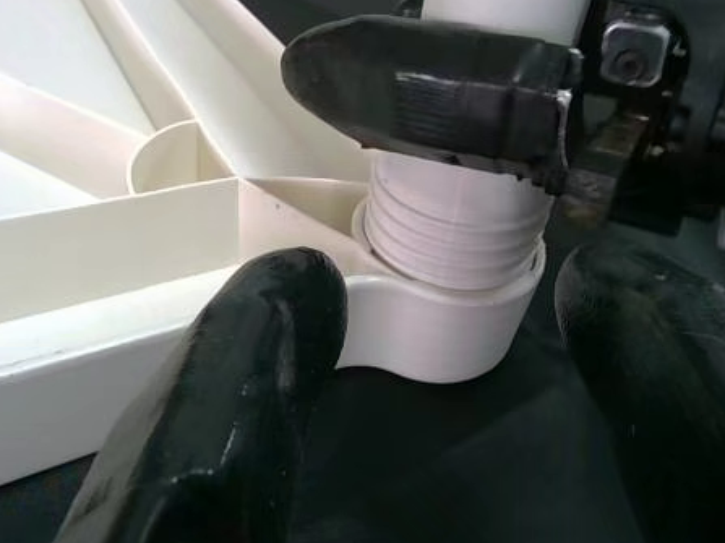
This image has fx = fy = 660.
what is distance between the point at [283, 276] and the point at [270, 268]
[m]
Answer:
About 0.003 meters
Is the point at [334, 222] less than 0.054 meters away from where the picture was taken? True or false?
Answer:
False
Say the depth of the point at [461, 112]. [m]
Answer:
About 0.088 meters
